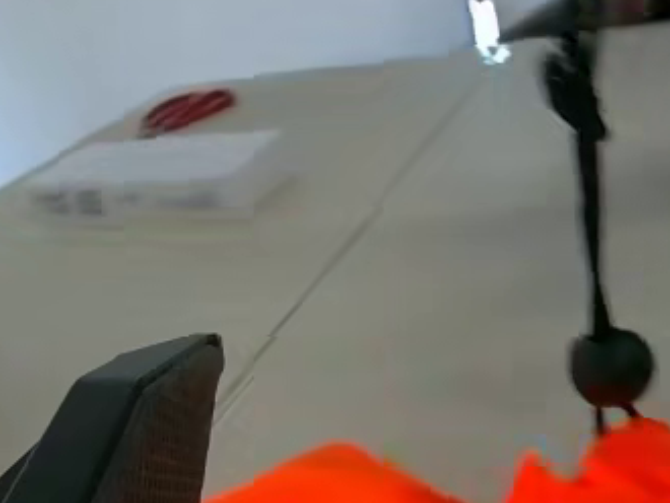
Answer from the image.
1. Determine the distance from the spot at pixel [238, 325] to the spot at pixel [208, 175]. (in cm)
Roughly 14.8cm.
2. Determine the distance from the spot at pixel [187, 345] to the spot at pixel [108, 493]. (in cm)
Roughly 3.0cm.
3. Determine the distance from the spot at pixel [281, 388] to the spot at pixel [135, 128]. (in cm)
Roughly 55.3cm.
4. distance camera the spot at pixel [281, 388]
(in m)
Estimated at 0.336m.
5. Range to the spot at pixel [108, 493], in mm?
The spot at pixel [108, 493] sits about 67mm away.
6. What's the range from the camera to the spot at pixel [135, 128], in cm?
I'd say 82.8cm.
